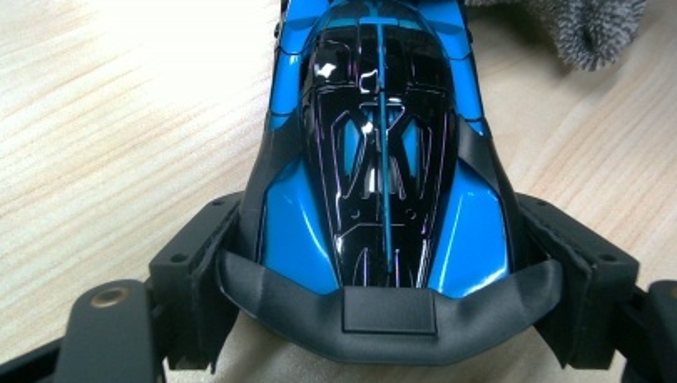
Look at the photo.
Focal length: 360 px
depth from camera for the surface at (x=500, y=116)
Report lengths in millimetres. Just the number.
135

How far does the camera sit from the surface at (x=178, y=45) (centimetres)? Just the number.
15.3

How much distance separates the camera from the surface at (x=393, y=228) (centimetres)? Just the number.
7.2

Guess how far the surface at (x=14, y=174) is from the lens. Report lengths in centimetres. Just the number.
12.0

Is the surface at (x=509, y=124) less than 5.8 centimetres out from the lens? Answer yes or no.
No

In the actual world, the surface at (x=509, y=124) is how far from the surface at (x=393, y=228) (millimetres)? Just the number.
86

